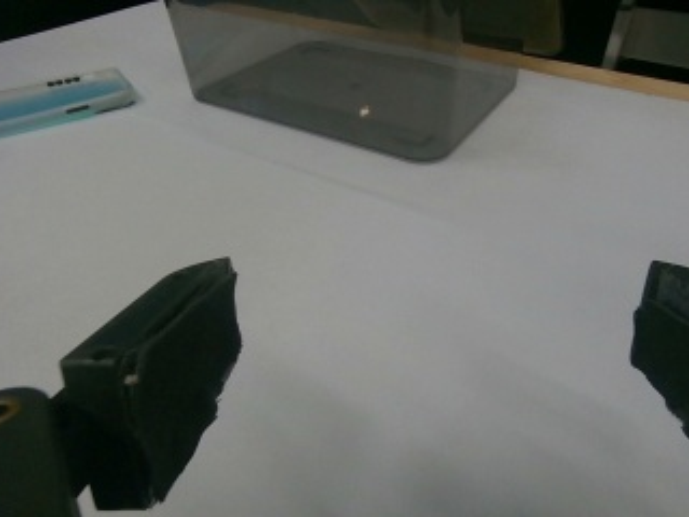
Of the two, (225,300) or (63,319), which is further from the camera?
(63,319)

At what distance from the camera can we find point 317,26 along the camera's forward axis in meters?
0.273

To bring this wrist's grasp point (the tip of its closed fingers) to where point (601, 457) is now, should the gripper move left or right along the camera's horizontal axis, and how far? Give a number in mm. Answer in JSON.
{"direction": "right", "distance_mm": 67}

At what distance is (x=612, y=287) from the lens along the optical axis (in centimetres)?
20.4

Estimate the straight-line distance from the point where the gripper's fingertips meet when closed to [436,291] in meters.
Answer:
0.103

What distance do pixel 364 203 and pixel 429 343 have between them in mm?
102

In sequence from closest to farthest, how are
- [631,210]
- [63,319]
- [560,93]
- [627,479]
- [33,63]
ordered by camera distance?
1. [627,479]
2. [63,319]
3. [631,210]
4. [560,93]
5. [33,63]

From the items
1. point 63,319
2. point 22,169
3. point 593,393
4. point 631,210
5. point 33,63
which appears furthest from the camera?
point 33,63

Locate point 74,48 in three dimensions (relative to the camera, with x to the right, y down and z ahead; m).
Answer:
(-0.273, -0.214, 0.500)

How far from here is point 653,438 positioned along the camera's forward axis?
15.2 cm

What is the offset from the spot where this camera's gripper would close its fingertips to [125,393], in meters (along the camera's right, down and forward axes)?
(-0.047, 0.011, -0.048)

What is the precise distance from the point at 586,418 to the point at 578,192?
14.7cm

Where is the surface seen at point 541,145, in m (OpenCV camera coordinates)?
(0.132, -0.076, 0.302)

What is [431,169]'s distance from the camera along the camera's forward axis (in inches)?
11.29

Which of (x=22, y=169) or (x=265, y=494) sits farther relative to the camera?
(x=22, y=169)

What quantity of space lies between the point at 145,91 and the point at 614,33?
155.7 centimetres

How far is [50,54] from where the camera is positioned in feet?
1.597

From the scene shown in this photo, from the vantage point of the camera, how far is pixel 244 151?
0.317 m

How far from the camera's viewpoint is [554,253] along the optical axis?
0.224 meters

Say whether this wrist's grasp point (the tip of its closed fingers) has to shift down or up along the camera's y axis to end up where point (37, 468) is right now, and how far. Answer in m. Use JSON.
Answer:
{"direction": "down", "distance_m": 0.017}

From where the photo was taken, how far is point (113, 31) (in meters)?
0.543

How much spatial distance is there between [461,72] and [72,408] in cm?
25.8

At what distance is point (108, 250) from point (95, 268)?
0.013 m

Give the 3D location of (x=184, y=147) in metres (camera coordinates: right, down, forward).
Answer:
(-0.107, -0.075, 0.326)

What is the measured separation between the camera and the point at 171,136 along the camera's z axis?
340mm

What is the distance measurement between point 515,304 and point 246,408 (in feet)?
0.392
